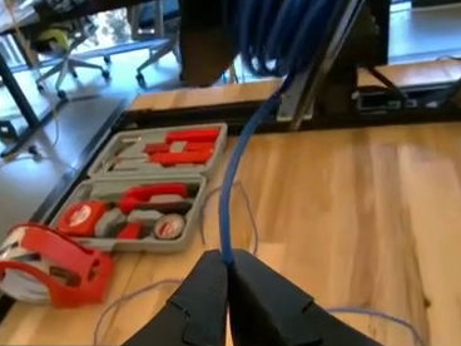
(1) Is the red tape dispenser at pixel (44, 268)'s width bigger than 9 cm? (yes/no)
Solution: yes
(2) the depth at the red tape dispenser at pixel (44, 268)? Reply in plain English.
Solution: In this image, the depth of the red tape dispenser at pixel (44, 268) is roughly 42.8 cm.
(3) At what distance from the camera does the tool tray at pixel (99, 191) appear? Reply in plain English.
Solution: As far as I can tell, the tool tray at pixel (99, 191) is 58.6 cm from the camera.
